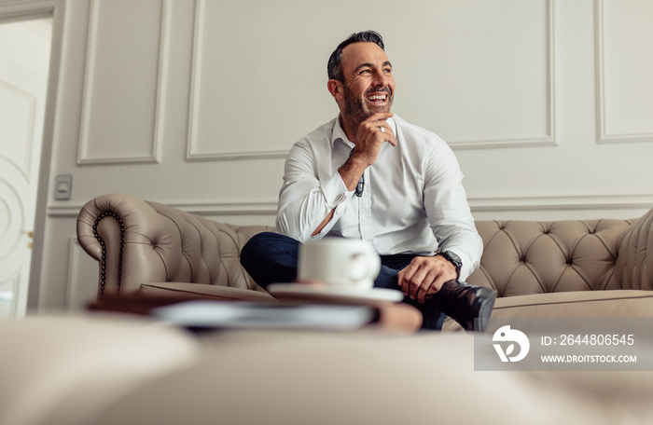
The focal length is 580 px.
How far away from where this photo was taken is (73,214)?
9.50 feet

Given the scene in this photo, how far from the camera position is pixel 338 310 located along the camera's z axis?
1.44ft

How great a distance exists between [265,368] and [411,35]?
245 centimetres

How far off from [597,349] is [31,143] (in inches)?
194

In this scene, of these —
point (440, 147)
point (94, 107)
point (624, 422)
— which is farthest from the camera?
point (94, 107)

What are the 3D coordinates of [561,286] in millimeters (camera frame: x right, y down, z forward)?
(750, 237, 1845)

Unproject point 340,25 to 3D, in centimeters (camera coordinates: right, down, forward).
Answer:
(7, -87, 268)

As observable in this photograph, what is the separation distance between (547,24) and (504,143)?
1.78 ft

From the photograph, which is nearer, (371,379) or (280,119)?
(371,379)

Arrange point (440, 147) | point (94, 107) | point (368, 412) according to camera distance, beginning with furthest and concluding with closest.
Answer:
point (94, 107) > point (440, 147) > point (368, 412)

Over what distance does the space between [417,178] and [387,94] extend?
35 cm

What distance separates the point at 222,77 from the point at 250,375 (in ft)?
8.66

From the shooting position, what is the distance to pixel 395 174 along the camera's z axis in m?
1.76

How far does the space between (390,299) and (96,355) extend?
334 mm

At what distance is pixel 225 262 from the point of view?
208cm

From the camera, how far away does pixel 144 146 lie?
9.41 feet

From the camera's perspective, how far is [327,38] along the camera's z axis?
8.81 feet

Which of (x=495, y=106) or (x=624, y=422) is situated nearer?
(x=624, y=422)

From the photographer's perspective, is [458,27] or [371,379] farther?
[458,27]

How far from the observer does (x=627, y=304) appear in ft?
3.58

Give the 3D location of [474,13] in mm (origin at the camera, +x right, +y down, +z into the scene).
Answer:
(643, -866, 2510)

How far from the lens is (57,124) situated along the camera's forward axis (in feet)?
9.96

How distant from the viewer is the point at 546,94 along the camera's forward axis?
2.38 m
